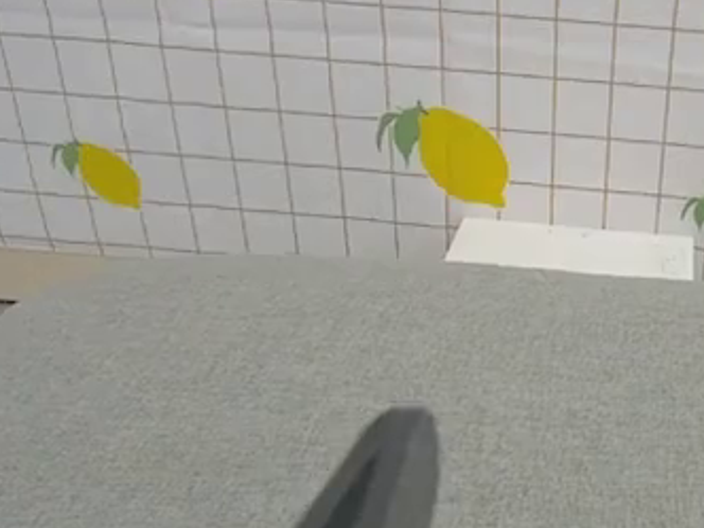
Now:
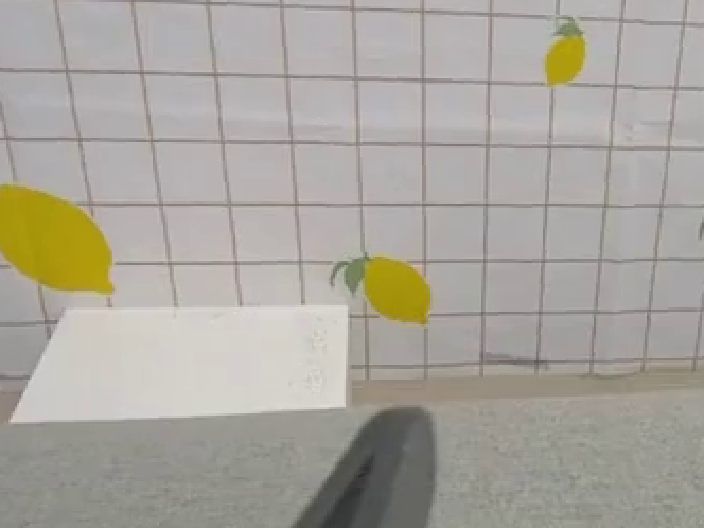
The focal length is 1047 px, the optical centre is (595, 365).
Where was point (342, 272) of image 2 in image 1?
[693, 208]
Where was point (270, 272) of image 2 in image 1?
[632, 202]
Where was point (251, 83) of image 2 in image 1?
[643, 34]
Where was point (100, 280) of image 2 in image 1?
[495, 196]
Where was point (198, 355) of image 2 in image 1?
[567, 264]
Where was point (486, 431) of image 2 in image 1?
out of view
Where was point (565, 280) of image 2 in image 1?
out of view
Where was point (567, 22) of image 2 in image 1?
out of view
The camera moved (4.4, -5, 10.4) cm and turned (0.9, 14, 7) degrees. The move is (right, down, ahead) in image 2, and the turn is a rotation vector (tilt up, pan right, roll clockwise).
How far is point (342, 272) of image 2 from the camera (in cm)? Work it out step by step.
Match in image 1: (693, 208)
Lens distortion: small
With the camera's turn undone = (693, 208) rotated by (-0.9, -14, -7) degrees = (417, 228)
Disparity in x = 417 - 342 = 75 px
Pixels from centre = 417 - 595 = -178 px
Depth = (focal length * move right - pixels from centre * move ahead) / disparity = (1047 * 4.4 - (-178) * 10.4) / 75 = (4606.8 - (-1851.2)) / 75 = 6458 / 75 = 86.1 cm
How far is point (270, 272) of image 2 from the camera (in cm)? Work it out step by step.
Match in image 1: (632, 202)
Lens distortion: small
With the camera's turn undone = (632, 202) rotated by (-0.9, -14, -7) degrees = (354, 228)
Disparity in x = 354 - 270 = 84 px
Pixels from centre = 354 - 595 = -241 px
Depth = (focal length * move right - pixels from centre * move ahead) / disparity = (1047 * 4.4 - (-241) * 10.4) / 84 = (4606.8 - (-2506.4)) / 84 = 7113.2 / 84 = 84.7 cm
